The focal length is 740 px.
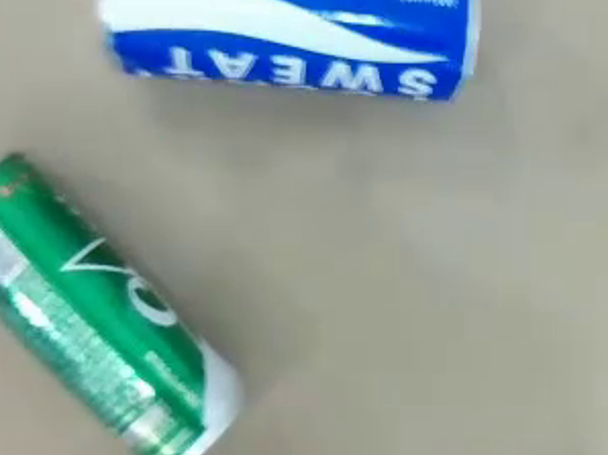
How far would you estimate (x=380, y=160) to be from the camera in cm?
30.4

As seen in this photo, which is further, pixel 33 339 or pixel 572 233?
pixel 572 233

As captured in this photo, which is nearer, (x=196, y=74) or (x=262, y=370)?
(x=196, y=74)

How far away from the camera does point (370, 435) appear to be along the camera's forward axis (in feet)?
1.022

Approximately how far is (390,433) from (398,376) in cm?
2.6

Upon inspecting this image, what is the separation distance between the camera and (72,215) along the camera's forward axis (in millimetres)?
271

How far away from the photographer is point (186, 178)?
0.996 feet

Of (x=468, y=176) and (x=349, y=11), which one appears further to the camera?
(x=468, y=176)

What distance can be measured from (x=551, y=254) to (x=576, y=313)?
0.029m

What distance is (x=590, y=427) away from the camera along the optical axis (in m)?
0.313

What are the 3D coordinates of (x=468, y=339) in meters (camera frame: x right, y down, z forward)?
(0.070, 0.048, 0.309)

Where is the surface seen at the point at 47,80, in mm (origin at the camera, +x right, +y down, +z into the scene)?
(-110, -63, 300)

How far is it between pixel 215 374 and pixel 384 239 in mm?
90

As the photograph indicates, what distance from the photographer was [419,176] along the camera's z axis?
0.305 m

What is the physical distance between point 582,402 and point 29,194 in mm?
251

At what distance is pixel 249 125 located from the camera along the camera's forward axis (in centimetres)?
30.2

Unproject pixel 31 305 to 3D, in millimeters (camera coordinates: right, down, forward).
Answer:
(-98, 27, 253)

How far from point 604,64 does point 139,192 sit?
0.209 m

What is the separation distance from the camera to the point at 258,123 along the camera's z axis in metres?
0.303

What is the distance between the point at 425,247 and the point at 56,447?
0.187 metres

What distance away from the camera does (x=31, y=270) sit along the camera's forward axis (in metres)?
0.253
